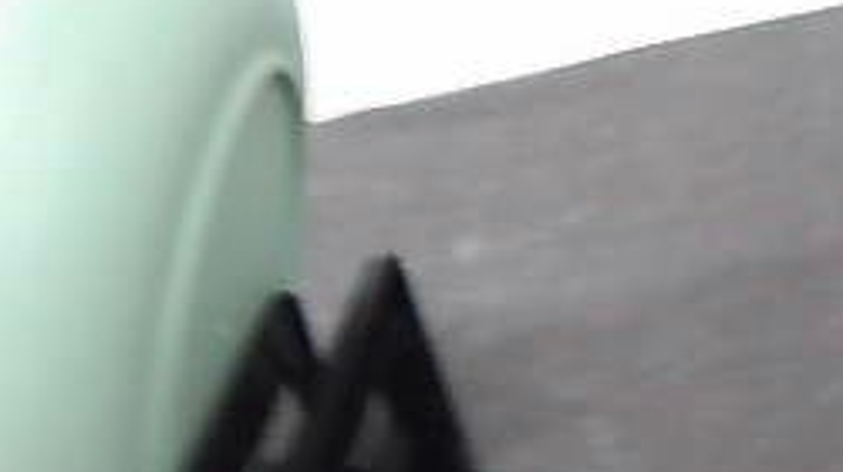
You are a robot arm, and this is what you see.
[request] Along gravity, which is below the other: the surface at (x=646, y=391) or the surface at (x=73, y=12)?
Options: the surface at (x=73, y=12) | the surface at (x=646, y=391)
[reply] the surface at (x=646, y=391)
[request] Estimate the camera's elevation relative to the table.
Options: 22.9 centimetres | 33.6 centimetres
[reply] 22.9 centimetres
